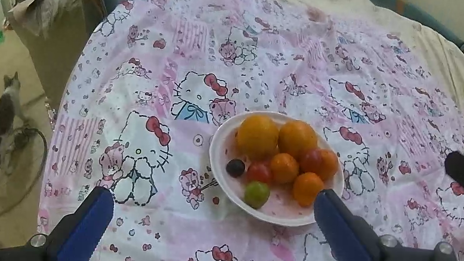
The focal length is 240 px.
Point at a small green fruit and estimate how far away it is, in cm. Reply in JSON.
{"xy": [257, 193], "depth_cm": 26.4}
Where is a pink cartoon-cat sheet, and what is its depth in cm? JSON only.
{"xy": [250, 59], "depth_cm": 49.4}
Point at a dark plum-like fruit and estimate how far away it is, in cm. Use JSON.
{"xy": [235, 168], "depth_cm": 30.6}
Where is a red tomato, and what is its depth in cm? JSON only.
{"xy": [259, 171], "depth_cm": 29.5}
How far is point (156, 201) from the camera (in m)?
0.251
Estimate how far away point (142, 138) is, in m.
0.301
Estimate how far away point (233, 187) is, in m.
0.290
